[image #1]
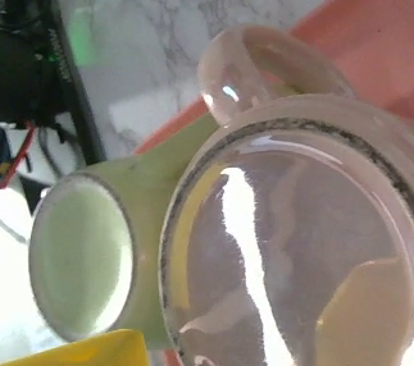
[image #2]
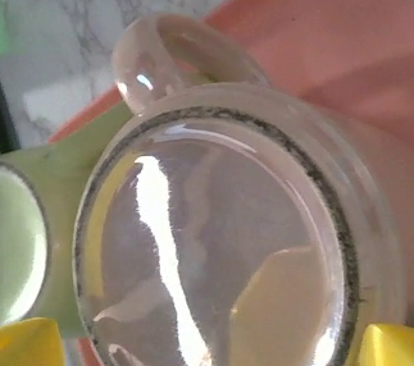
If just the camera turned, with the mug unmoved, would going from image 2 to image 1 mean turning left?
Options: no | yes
yes
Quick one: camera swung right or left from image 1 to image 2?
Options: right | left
right
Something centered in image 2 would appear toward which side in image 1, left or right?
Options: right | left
right
